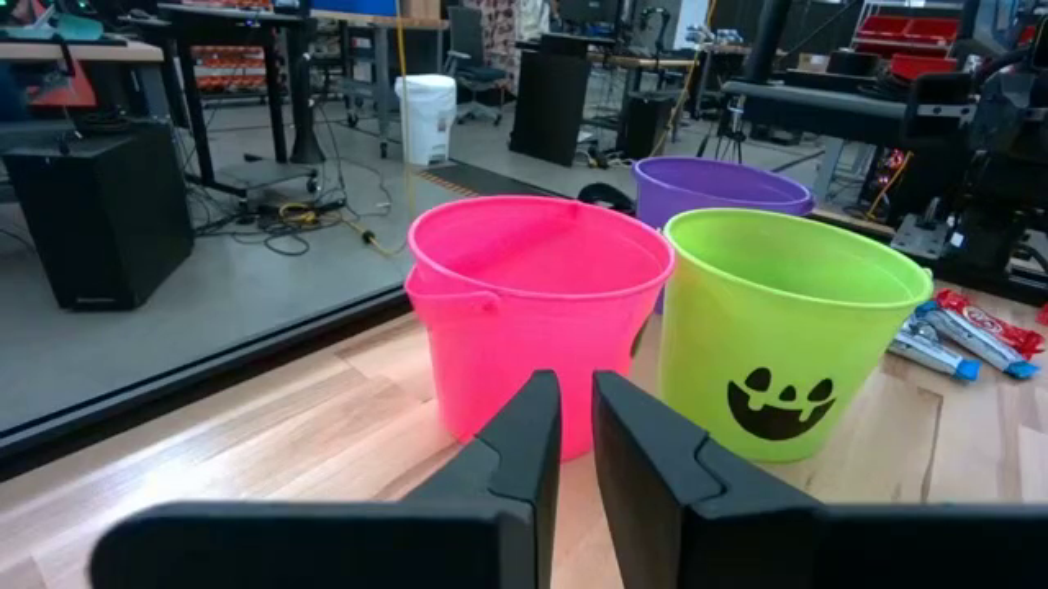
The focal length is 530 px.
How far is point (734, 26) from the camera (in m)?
4.540
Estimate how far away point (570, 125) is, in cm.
451.0
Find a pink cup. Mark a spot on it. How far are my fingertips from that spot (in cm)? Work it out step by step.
Where the fingertips would meet: at (577, 392), depth: about 11.0 cm
Pink cup: at (533, 303), depth: about 23.0 cm
Ahead = object depth - fingertip depth = 23.0 - 11.0 = 12.0 cm
Right of the fingertips: about -0.8 cm
Down from the fingertips: about -1.7 cm
Distance = sqrt(ahead^2 + right^2 + down^2) = sqrt(12.0^2 + (-0.8)^2 + (-1.7)^2) = 12.1 cm
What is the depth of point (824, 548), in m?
0.036
